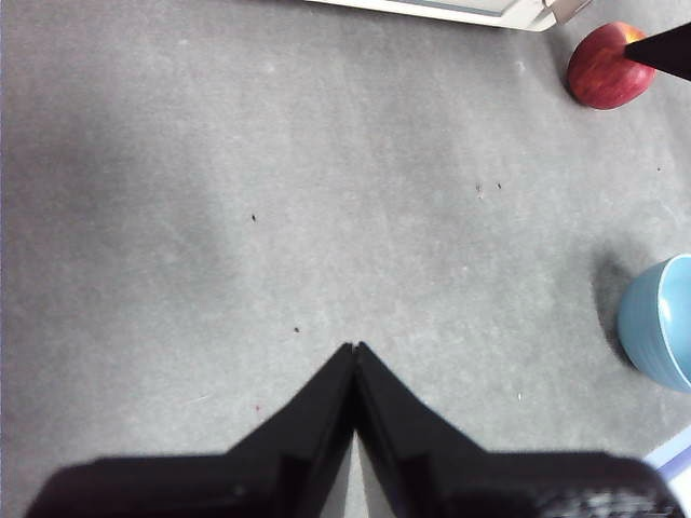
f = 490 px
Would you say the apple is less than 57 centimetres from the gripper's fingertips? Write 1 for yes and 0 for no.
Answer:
1
